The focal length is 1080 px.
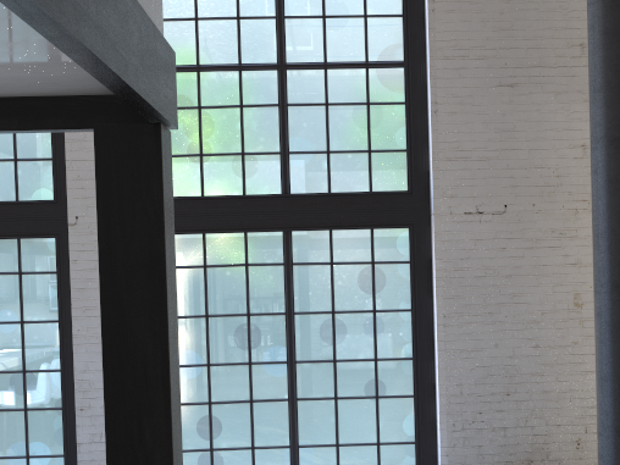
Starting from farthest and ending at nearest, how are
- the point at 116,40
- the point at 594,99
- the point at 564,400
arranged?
the point at 564,400 > the point at 594,99 > the point at 116,40

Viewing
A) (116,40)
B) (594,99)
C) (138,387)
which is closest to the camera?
(116,40)

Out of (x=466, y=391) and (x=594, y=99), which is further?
(x=466, y=391)

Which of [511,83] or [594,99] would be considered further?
[511,83]

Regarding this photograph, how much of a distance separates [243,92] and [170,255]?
690 cm

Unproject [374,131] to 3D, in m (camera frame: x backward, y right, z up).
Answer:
(-9.41, 0.56, 0.87)

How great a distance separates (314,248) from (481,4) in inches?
98.0

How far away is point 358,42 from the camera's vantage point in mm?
9437

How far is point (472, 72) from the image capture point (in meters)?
9.08

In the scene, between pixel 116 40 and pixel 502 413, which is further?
pixel 502 413

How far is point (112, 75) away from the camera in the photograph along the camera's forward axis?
203cm

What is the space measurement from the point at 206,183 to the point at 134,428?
6.92 meters

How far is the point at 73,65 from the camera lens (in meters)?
2.36

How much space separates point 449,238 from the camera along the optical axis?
9041 millimetres

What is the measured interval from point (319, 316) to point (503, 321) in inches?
62.6

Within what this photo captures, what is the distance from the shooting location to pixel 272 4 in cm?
947

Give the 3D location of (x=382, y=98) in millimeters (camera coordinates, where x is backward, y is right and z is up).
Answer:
(-9417, 631, 1155)

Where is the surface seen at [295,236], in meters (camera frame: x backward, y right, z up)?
(-9.39, -0.12, -0.03)

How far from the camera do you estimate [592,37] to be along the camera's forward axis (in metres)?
7.83

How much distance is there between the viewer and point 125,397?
258cm

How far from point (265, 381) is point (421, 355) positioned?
137cm

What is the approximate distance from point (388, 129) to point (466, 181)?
854 millimetres

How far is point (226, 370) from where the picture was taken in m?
9.37
